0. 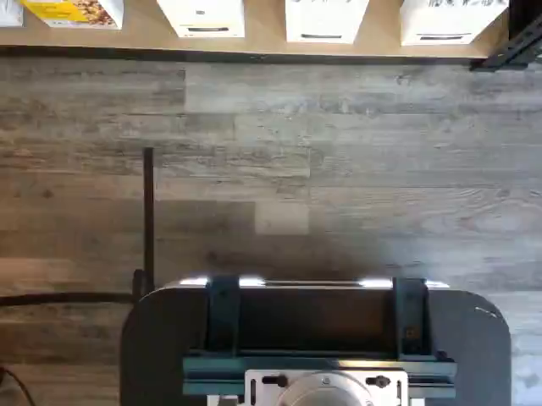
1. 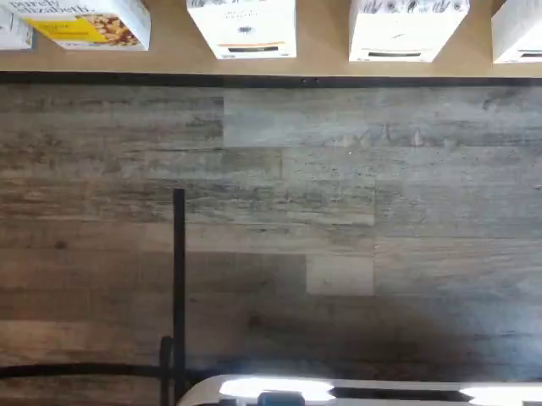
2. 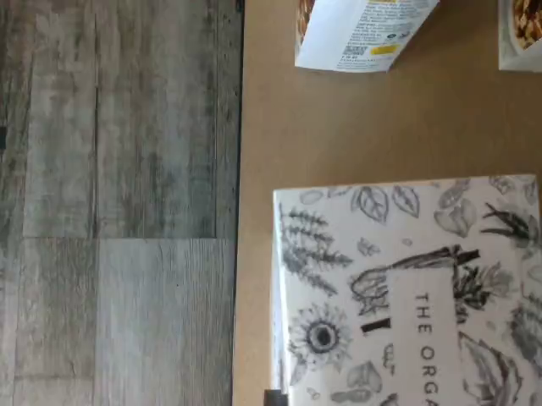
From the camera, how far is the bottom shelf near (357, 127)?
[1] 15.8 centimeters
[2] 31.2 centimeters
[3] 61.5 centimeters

2

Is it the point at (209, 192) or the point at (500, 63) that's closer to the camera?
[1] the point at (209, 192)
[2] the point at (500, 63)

2

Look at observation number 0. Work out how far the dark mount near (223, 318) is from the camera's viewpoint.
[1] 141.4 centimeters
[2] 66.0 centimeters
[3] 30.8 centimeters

2

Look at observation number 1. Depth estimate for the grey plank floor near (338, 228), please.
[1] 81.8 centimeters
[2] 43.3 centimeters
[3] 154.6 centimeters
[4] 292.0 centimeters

1

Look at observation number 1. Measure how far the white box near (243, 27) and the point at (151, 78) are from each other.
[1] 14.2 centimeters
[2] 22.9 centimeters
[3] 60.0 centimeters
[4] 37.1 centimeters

2

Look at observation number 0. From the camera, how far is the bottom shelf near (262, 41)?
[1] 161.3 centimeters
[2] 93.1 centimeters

2

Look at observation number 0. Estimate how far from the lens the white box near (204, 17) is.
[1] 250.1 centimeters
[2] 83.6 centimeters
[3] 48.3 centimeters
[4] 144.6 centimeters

2

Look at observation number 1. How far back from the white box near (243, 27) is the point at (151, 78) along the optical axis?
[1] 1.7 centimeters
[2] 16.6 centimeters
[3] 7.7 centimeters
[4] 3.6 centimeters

2

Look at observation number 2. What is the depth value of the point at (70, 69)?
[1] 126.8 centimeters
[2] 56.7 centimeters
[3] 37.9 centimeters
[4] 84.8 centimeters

3

